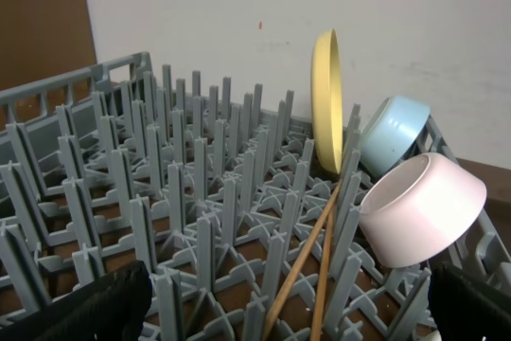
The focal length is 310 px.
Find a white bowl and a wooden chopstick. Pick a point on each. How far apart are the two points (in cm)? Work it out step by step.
White bowl: pixel (423, 202), depth ~ 24.2 cm
Wooden chopstick: pixel (287, 287), depth ~ 24.6 cm
Difference across the image ~ 12.7 cm
Depth difference = 24.6 - 24.2 = 0.4 cm
Total distance = sqrt(difference across the image**2 + depth difference**2) = sqrt(12.7**2 + 0.4**2) = 12.7 cm
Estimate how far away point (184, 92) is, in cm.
52.1
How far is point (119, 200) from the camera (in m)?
0.30
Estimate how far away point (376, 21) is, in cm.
51.3
